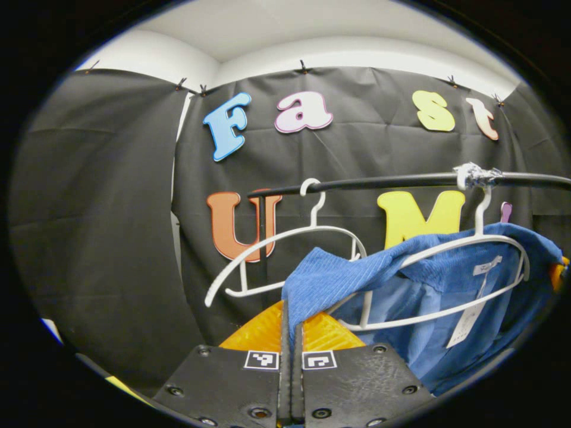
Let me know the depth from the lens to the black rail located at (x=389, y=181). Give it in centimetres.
around 19.9 cm

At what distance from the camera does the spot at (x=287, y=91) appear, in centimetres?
around 61.1 cm

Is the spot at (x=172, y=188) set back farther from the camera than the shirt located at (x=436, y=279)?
yep

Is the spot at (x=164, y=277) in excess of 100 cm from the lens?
nope

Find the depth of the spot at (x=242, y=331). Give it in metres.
around 0.087 m

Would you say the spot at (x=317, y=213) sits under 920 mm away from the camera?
yep

